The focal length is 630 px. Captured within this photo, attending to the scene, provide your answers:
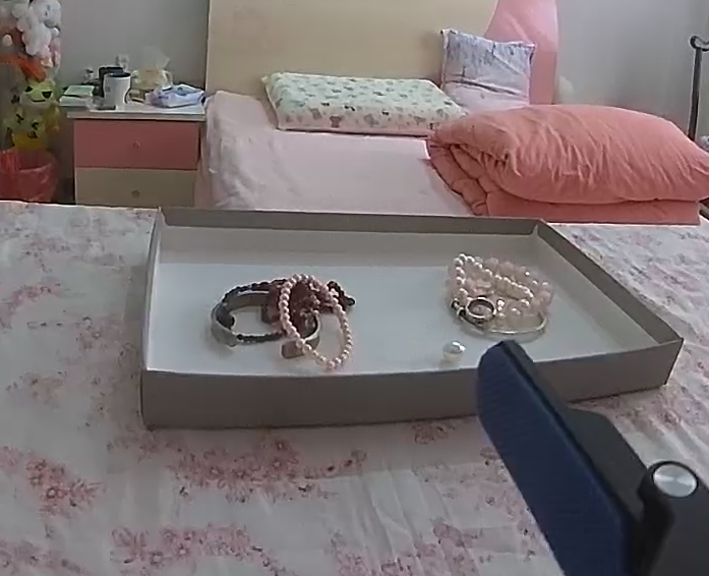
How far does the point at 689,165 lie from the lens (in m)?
1.427

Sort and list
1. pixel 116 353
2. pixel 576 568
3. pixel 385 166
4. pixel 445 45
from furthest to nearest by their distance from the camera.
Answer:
1. pixel 445 45
2. pixel 385 166
3. pixel 116 353
4. pixel 576 568

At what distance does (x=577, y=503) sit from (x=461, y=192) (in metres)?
1.562

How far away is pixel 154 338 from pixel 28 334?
0.249 ft

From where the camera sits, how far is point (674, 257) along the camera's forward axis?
1.912ft

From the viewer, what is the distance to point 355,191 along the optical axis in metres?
1.528

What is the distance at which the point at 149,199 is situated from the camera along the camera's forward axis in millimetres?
2050

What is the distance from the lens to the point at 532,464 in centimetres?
9.8

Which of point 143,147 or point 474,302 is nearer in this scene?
point 474,302

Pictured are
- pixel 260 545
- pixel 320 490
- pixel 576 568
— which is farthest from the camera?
pixel 320 490

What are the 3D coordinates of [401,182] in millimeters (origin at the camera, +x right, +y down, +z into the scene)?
(125, -271, 1623)

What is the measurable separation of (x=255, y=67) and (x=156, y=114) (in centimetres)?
47.2

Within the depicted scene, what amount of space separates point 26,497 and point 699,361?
429 mm

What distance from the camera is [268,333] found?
0.372 meters

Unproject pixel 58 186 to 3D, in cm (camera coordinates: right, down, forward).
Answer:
(-105.2, -34.5, 203.5)

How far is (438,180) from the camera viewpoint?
1684 millimetres

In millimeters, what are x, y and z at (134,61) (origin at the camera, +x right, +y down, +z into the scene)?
(-817, -849, 2140)

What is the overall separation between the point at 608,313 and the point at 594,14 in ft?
8.675

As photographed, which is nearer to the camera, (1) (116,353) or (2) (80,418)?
(2) (80,418)

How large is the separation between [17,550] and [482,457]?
8.61 inches

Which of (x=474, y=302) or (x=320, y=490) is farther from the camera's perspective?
(x=474, y=302)

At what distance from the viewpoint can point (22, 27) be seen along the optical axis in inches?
70.16

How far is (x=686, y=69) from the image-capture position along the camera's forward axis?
9.387 ft
